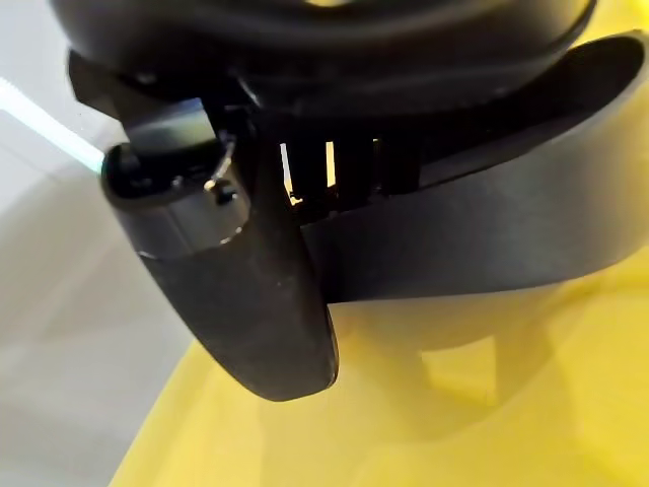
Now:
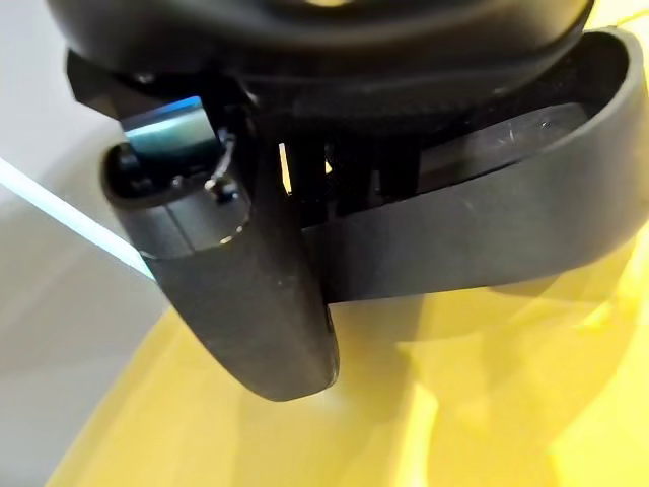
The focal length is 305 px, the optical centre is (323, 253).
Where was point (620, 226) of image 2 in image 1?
moved
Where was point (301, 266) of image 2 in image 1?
on the gripper
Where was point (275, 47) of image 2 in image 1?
on the gripper
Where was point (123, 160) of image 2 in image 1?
on the gripper
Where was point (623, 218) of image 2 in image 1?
moved
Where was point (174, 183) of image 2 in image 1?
on the gripper
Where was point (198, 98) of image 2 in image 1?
on the gripper
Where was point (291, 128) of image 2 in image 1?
on the gripper
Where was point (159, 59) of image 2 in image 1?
on the gripper
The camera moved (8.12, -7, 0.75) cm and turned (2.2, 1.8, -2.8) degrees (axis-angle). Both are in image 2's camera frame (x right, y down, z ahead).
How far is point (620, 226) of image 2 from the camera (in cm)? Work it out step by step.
In image 1: it moved, so can't triangulate
Depth by eye ~ 7.2 cm
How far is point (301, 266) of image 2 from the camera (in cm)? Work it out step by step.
In image 1: it moves with the camera, so can't triangulate
Depth by eye ~ 7.2 cm
